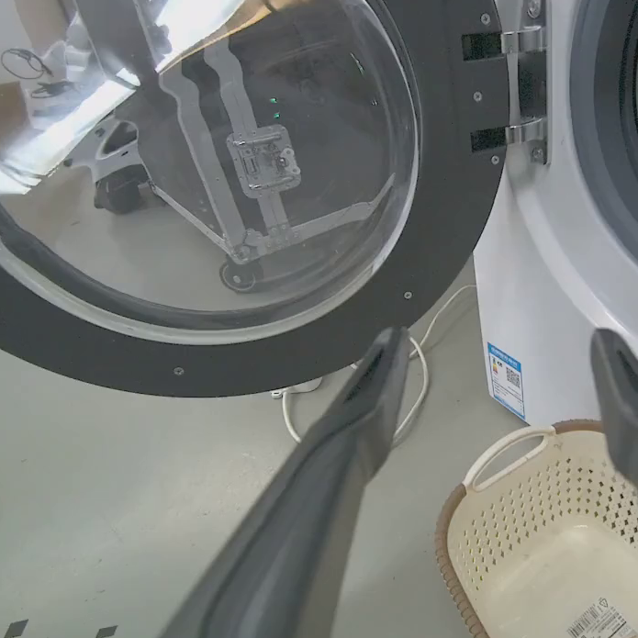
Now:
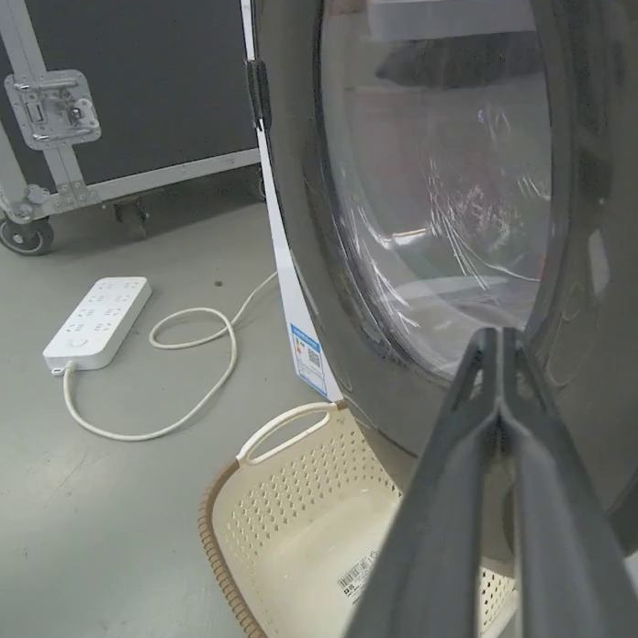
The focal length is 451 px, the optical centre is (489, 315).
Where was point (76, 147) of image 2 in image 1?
[282, 193]
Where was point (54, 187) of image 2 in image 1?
[266, 230]
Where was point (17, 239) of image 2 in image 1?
[236, 279]
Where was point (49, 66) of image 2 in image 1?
[259, 123]
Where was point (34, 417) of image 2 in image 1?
[260, 436]
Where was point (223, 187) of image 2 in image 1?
hidden
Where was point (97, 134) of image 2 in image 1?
[298, 180]
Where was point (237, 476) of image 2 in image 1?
[464, 503]
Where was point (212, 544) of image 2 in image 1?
[454, 582]
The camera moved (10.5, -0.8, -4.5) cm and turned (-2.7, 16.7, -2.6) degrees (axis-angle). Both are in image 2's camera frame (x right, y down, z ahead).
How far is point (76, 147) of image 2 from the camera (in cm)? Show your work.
In image 1: (282, 193)
Lens distortion: too large to triangulate
Estimated depth ≈ 83.2 cm
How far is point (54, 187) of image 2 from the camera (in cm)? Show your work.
In image 1: (266, 230)
Lens distortion: too large to triangulate
Estimated depth ≈ 83.4 cm
